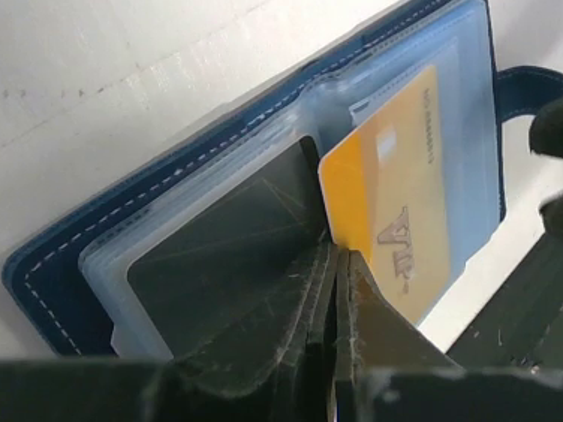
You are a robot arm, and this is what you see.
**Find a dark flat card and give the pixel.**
(222, 253)

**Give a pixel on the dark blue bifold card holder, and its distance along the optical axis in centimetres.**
(47, 282), 12.0 cm

